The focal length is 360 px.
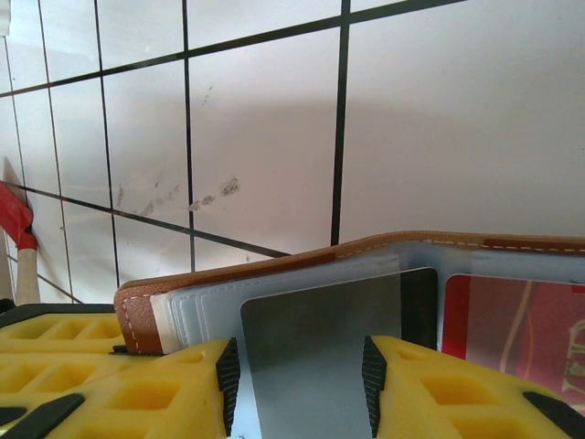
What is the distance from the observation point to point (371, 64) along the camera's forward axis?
13.4 cm

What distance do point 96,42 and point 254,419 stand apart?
273mm

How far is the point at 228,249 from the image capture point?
0.200 m

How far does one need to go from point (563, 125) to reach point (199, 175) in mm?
166

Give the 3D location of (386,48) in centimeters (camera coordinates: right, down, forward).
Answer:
(3.4, -6.3, 12.9)

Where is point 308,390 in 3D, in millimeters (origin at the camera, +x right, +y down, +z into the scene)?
(5, 47, 101)

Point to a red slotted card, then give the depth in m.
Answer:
(512, 330), 0.103 m

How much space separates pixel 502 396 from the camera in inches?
2.42

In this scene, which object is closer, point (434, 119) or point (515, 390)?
point (515, 390)

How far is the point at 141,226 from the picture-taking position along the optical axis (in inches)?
10.03

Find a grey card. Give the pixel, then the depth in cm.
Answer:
[320,358], 9.9 cm

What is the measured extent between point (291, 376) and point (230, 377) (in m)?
0.020

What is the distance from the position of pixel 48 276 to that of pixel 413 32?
1.417ft

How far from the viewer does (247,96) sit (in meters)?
0.174

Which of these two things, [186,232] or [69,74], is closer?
[186,232]

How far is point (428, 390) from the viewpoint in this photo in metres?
0.068

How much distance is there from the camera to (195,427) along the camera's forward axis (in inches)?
2.39

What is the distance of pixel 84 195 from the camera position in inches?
12.05

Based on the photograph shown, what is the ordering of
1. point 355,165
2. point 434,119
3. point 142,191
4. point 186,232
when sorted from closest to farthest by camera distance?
point 434,119
point 355,165
point 186,232
point 142,191
